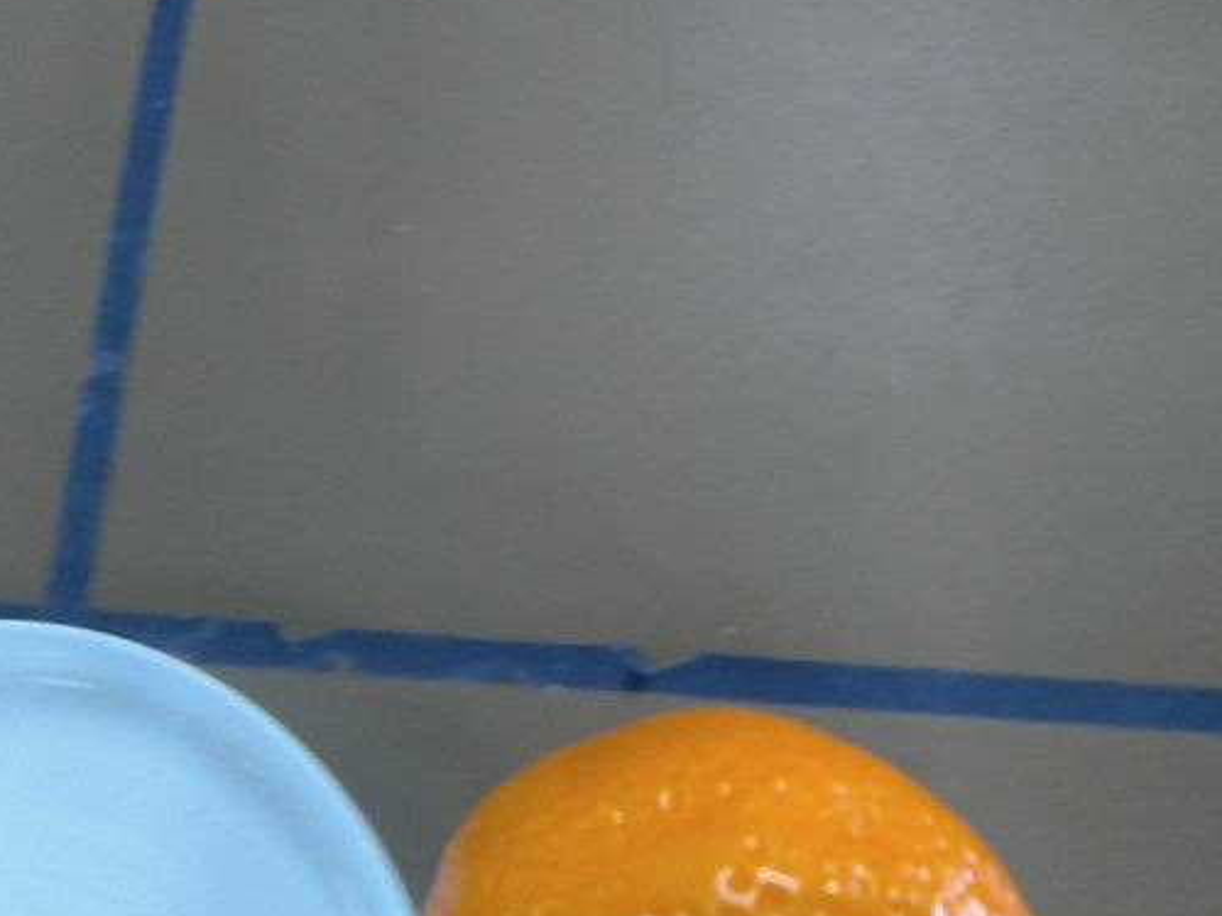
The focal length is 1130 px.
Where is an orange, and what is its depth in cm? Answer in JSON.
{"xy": [726, 858], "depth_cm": 14.5}
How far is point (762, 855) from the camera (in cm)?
14.5
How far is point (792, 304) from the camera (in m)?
0.272
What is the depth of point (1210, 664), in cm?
25.1
